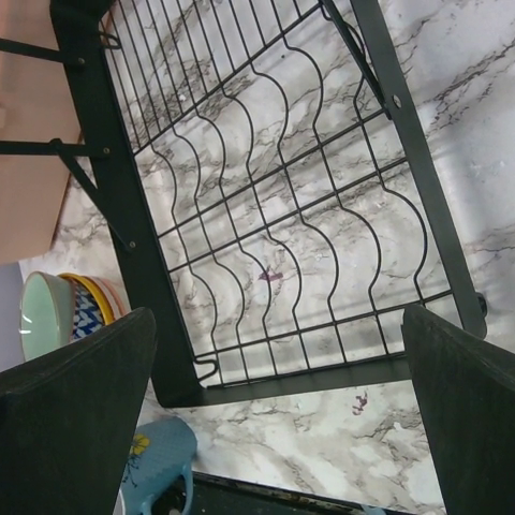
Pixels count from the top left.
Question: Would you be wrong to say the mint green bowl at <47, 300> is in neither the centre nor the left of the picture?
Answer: yes

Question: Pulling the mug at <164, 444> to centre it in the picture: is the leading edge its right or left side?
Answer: right

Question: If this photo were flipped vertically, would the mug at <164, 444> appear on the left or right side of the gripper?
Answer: left

